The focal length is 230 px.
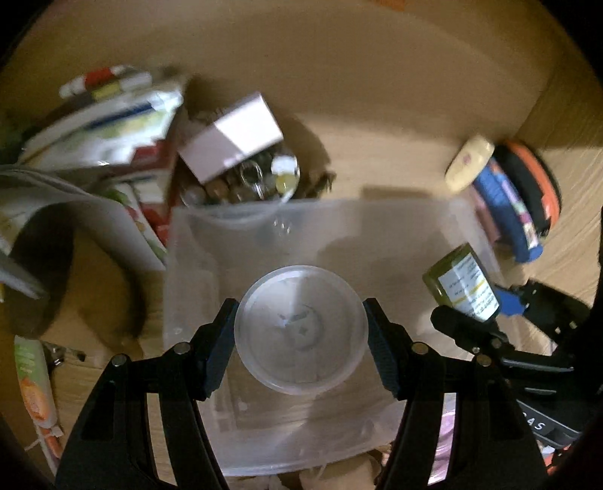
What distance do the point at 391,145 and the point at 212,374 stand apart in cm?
30.2

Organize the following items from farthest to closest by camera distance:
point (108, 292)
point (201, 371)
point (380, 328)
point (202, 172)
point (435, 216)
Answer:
point (435, 216) → point (202, 172) → point (108, 292) → point (380, 328) → point (201, 371)

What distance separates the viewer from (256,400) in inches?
5.86

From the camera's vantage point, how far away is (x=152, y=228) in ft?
0.480

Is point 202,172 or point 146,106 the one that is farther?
point 202,172

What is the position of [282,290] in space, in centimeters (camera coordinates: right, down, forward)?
(-0.9, 2.1, 10.6)

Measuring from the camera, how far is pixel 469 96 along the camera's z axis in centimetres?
19.4

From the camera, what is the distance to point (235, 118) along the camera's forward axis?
0.131 meters

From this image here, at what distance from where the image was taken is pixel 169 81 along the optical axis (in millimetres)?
107

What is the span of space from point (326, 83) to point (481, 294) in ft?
0.701

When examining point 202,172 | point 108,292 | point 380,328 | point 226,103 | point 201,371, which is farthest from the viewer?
point 226,103

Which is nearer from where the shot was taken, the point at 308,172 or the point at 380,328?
the point at 380,328

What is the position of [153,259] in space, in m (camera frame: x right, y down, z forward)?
(-0.130, 0.013, 0.174)

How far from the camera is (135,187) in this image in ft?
0.365

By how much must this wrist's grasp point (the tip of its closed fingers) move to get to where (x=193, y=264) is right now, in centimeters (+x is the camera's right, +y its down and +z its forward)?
(-7.7, -2.0, 2.2)

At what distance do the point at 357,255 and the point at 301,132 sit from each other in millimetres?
142

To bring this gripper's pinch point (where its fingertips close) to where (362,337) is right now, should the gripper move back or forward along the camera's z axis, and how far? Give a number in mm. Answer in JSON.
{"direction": "back", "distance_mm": 30}

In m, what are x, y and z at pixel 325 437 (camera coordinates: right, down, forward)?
(0.019, 0.157, 0.138)

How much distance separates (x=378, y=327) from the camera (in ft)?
0.293

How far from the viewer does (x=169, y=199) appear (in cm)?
14.5

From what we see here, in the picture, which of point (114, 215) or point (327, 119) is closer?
point (114, 215)

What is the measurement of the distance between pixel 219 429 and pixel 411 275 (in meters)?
0.229

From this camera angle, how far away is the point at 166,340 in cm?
9.6

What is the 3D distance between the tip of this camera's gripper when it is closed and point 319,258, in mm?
90

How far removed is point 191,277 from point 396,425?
210mm

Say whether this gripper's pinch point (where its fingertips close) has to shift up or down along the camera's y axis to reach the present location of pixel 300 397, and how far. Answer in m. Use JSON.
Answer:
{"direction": "down", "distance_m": 0.086}

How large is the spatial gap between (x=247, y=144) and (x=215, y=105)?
77 mm
